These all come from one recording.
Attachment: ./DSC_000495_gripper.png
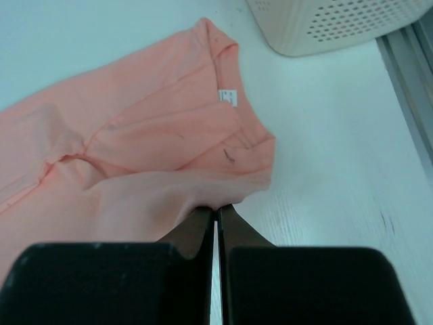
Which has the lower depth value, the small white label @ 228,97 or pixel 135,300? pixel 135,300
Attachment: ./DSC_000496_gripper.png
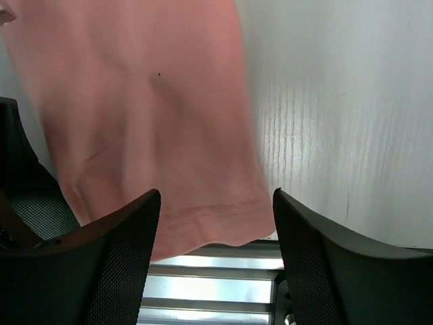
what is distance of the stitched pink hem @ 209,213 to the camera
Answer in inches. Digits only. 7.7
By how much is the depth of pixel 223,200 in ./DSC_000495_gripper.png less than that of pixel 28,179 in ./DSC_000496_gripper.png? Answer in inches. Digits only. 1.7
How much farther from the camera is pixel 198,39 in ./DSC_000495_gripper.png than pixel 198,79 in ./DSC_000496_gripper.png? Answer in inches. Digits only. 8.2
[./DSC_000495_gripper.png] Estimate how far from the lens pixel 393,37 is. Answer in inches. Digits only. 14.8
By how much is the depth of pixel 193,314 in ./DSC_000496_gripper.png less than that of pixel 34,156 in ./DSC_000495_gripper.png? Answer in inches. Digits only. 5.7
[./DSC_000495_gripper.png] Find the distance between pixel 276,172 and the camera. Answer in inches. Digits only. 13.6
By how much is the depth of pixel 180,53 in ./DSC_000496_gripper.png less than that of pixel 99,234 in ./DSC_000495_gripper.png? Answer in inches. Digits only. 6.7
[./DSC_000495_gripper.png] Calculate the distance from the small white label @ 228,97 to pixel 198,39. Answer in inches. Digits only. 4.1
